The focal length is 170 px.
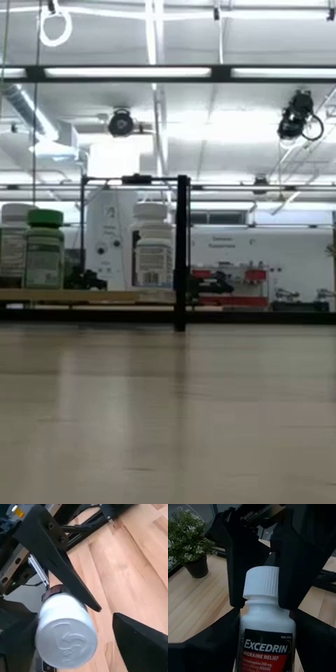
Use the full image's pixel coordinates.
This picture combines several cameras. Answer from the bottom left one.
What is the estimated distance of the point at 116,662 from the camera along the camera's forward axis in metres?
0.380

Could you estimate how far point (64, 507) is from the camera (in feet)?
0.509

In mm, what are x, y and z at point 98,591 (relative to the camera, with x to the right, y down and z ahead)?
(39, 9, 504)

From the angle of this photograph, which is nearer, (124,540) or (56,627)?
(56,627)

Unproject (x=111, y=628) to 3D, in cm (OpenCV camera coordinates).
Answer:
(6.5, 9.9, 42.5)

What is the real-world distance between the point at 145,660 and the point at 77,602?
0.046m

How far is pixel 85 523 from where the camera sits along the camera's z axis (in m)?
0.677

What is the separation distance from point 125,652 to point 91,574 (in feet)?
1.516

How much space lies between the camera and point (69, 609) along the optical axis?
3.58 inches

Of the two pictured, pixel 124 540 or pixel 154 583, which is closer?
pixel 154 583

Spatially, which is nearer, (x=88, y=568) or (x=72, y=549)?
(x=88, y=568)

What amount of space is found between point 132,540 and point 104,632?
283 millimetres

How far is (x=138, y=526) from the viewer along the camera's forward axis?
53.7 centimetres

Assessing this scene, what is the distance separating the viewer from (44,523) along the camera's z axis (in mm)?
122

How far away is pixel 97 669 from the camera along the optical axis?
0.393 m

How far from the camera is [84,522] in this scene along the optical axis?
68.8cm

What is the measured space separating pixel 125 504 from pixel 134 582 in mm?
299
